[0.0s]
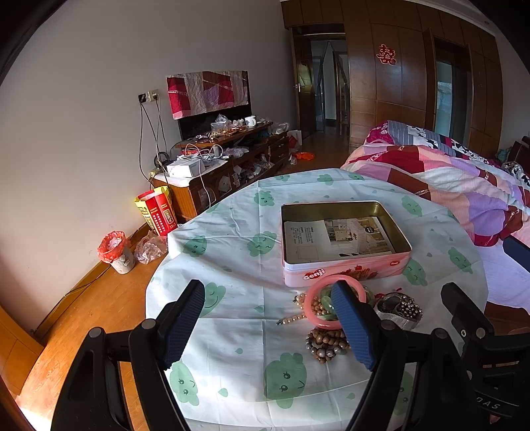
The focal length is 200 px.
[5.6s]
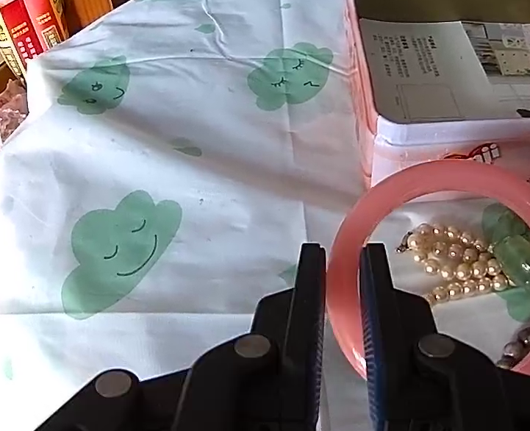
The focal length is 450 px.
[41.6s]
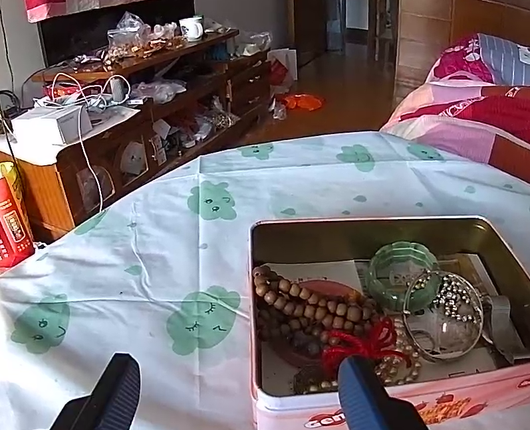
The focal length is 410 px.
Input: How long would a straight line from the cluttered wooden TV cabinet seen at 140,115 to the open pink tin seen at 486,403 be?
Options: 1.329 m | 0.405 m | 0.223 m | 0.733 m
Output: 1.329 m
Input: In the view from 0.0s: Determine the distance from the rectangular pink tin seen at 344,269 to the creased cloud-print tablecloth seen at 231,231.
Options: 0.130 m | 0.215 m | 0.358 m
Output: 0.215 m
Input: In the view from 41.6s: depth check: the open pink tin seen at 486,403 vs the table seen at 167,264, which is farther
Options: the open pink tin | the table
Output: the table
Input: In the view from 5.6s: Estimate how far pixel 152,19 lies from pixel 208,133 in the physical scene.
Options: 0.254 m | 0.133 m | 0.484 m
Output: 0.133 m
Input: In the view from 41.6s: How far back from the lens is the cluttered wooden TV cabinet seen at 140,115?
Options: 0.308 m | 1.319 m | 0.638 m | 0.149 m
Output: 1.319 m
